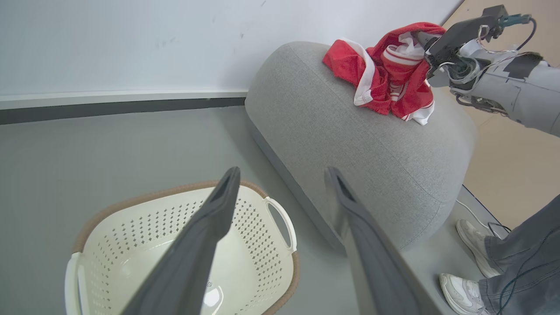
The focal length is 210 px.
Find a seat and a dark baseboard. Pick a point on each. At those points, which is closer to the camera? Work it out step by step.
Seat: pixel (328, 131), depth ≈ 44.7 cm
Dark baseboard: pixel (109, 109), depth ≈ 50.4 cm
Depths: 44.7 < 50.4
Closer: seat
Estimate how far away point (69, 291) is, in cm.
20.3
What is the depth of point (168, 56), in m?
0.495
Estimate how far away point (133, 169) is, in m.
0.473
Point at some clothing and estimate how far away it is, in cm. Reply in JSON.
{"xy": [385, 75], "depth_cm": 42.5}
